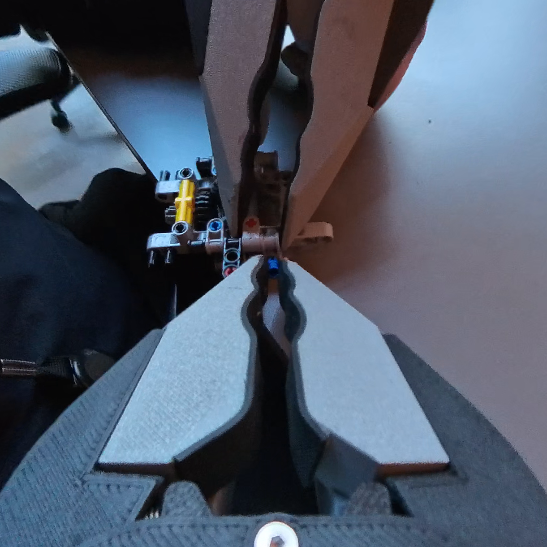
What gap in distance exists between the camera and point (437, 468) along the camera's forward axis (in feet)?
0.20

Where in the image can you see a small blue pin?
[272,266]

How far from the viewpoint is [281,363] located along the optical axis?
0.504 ft

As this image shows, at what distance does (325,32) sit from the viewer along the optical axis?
0.14m

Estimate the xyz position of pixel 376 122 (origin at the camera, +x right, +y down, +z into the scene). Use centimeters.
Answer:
(6.0, -8.5, 21.5)

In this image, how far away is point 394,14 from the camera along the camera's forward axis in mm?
134

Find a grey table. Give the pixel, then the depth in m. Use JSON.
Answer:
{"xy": [520, 193], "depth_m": 0.174}

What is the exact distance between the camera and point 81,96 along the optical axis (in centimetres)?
159.6

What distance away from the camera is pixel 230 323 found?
9.8 cm

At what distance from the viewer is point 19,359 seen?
0.17m

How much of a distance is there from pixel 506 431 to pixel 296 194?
0.12 metres

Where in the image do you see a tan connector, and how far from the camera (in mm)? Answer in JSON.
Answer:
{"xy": [260, 236], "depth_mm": 156}

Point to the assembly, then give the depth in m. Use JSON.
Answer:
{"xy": [190, 226], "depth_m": 0.166}

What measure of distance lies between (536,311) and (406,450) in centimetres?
11.5

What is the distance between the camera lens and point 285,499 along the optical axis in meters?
0.12

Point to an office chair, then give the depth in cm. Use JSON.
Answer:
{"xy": [3, 82], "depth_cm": 33.6}

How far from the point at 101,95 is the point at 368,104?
22.5 cm

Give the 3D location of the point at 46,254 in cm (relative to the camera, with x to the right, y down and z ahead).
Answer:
(-13.8, -1.0, 22.2)
